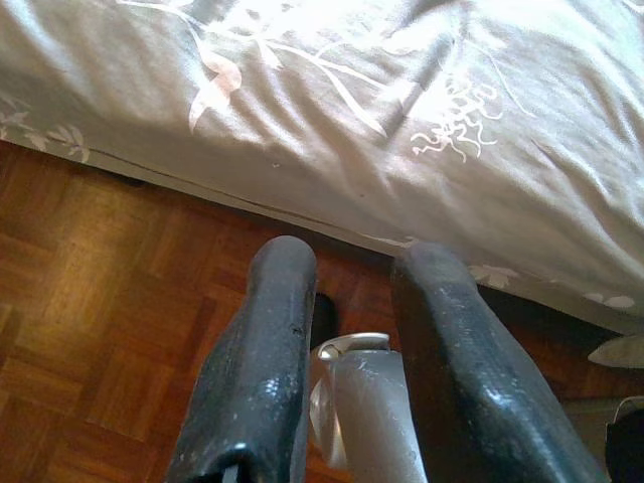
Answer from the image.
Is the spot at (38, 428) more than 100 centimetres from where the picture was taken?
no
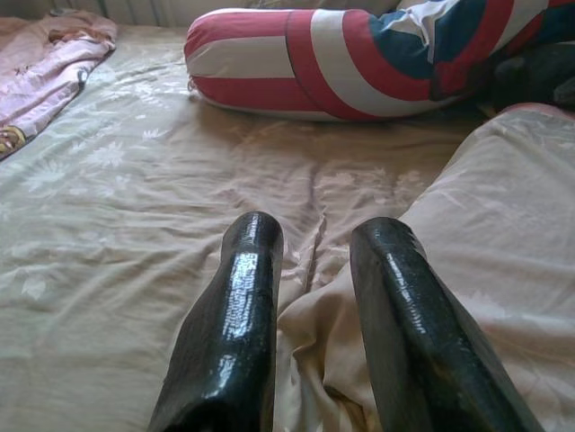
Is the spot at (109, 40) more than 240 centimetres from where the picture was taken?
no
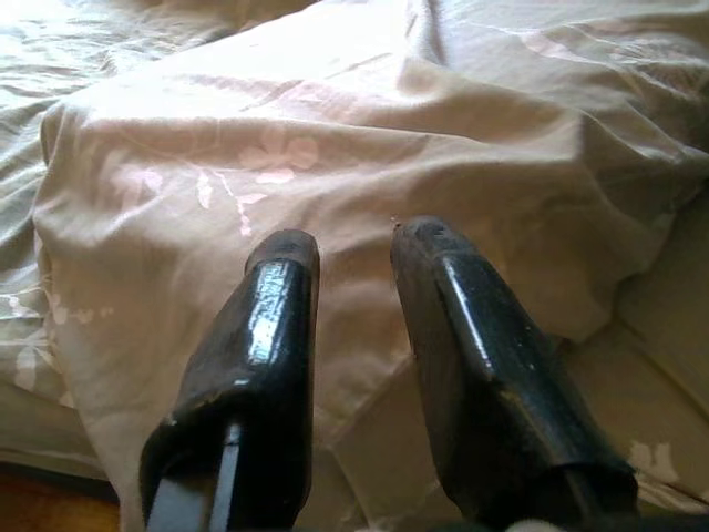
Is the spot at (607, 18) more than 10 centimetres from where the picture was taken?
yes
